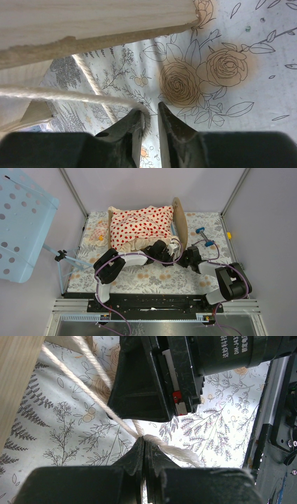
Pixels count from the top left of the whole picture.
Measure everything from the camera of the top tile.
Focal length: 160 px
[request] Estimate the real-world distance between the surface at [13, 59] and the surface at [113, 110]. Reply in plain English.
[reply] Measured in 3D, the distance from the surface at [13, 59] to the surface at [113, 110] is 188 millimetres.
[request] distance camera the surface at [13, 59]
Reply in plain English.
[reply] The image puts the surface at [13, 59] at a depth of 38 millimetres.
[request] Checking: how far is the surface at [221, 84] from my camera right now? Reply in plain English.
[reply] The distance from the camera to the surface at [221, 84] is 110 millimetres.
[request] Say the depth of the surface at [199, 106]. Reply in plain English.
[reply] The surface at [199, 106] is at a depth of 127 millimetres.
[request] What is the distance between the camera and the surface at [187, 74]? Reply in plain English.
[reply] Relative to the camera, the surface at [187, 74] sits at a depth of 125 millimetres.
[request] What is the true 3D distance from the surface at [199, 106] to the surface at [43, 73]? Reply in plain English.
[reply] A straight line from the surface at [199, 106] to the surface at [43, 73] would be 122 millimetres long.
